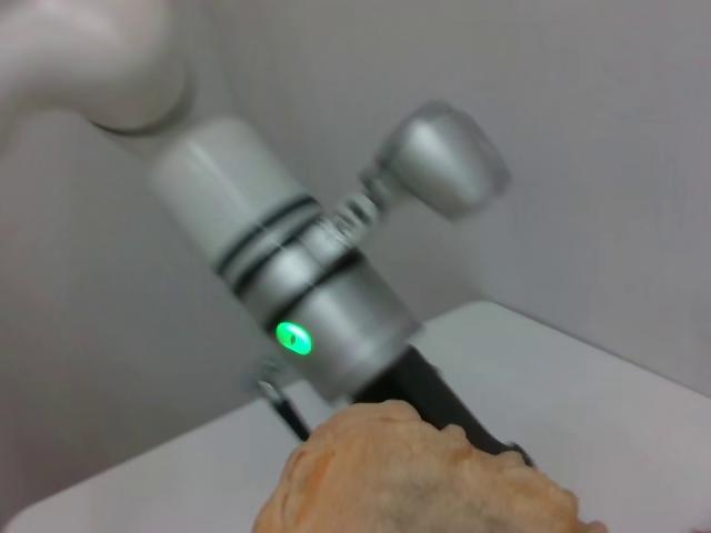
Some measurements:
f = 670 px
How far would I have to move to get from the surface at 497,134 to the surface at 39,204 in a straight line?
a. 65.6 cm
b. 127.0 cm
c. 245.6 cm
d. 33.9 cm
a. 65.6 cm

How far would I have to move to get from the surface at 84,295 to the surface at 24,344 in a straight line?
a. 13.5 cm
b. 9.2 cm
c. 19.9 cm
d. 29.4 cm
a. 13.5 cm

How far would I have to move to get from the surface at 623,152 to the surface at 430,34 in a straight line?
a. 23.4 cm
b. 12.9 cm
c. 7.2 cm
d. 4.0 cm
a. 23.4 cm

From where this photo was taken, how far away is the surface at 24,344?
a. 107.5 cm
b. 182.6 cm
a. 107.5 cm

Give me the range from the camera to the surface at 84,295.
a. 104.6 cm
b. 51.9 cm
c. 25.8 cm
a. 104.6 cm

